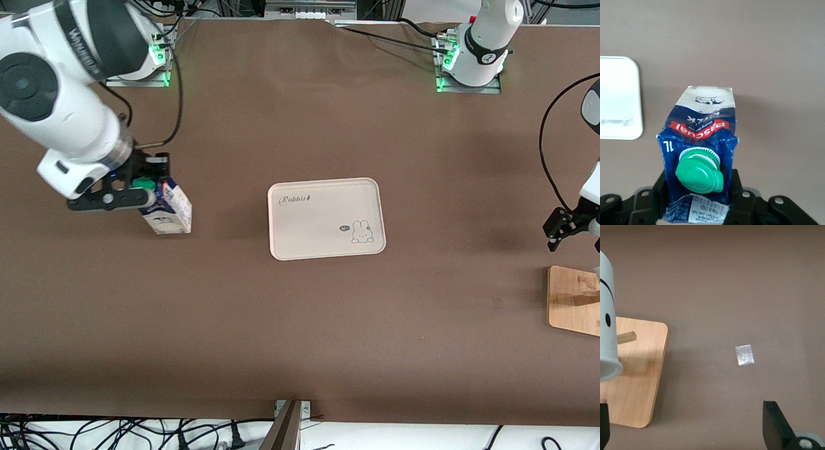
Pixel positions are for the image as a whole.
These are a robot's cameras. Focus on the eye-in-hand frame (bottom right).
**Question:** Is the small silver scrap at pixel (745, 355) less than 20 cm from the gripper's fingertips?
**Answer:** No.

